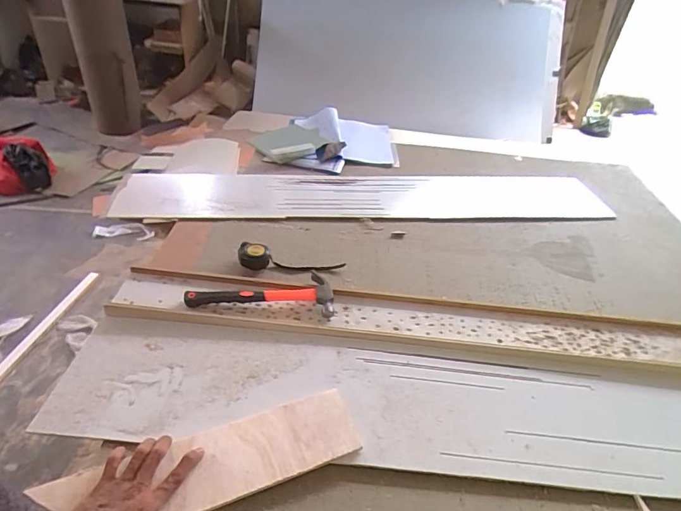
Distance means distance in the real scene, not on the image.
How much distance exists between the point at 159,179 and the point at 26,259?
4.233ft

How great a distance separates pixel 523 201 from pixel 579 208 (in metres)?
0.140

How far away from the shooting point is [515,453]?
622 millimetres

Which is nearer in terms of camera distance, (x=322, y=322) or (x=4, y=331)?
(x=322, y=322)

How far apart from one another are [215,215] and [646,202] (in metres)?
1.117

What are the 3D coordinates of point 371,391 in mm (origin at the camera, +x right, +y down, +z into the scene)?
(48, 210, 680)

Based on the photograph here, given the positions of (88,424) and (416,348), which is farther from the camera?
(416,348)

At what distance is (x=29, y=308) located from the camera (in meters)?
1.778

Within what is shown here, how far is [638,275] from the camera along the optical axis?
94.2 centimetres

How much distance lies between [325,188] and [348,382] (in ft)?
1.964

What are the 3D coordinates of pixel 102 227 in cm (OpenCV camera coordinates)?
(-117.8, -13.7, 218.3)

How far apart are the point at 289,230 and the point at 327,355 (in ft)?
1.258

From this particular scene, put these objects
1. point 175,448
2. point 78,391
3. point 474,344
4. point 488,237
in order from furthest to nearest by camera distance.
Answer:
1. point 488,237
2. point 474,344
3. point 78,391
4. point 175,448

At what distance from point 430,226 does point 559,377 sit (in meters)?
0.457

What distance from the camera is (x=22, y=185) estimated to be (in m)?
2.295

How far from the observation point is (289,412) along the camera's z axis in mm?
636

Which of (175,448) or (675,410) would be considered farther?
(675,410)

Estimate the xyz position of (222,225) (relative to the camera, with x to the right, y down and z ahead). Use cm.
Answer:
(-27.0, -6.9, 101.3)

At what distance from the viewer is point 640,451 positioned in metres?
0.631

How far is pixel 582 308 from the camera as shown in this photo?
0.853 m

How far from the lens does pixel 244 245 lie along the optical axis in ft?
2.940

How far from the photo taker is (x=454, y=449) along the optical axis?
61.6cm

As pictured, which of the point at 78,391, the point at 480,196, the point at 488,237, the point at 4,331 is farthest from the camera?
the point at 4,331
